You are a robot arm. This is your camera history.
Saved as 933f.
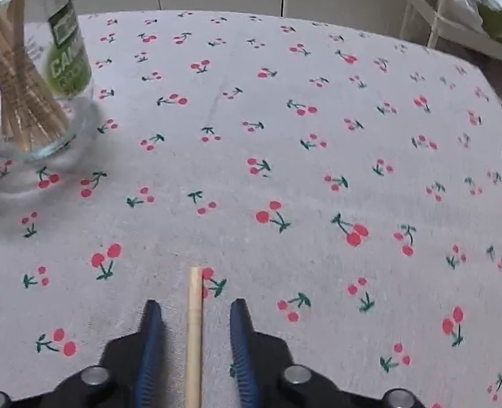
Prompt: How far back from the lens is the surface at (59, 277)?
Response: 133 millimetres

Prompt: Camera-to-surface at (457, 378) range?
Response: 116 millimetres

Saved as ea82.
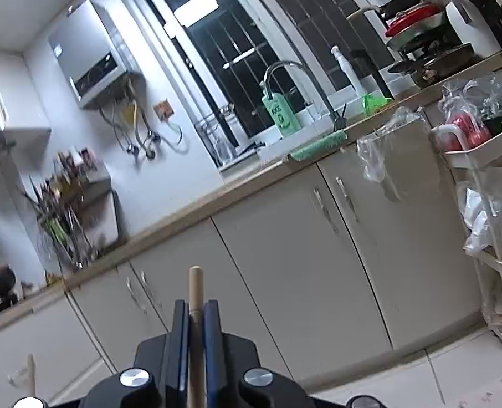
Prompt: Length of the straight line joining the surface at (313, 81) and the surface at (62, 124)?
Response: 1456 millimetres

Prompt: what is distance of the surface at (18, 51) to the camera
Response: 1769 millimetres

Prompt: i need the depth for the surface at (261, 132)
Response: 1689 millimetres

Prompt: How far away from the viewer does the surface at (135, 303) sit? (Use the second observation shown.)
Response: 1214 millimetres

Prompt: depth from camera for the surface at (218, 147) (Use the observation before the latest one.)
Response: 183 millimetres

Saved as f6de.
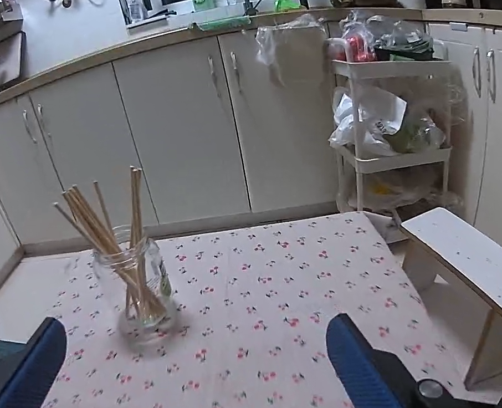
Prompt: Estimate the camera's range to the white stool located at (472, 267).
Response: 625 millimetres

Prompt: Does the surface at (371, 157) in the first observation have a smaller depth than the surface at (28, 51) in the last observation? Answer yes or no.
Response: Yes

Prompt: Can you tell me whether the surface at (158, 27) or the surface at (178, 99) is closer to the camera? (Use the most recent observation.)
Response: The surface at (178, 99)

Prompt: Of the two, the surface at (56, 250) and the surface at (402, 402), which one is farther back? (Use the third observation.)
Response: The surface at (56, 250)

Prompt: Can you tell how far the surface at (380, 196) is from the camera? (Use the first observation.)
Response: 171 millimetres

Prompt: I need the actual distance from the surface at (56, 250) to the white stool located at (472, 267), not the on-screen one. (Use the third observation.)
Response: 1632 millimetres

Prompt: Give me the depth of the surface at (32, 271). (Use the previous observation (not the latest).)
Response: 1700 millimetres

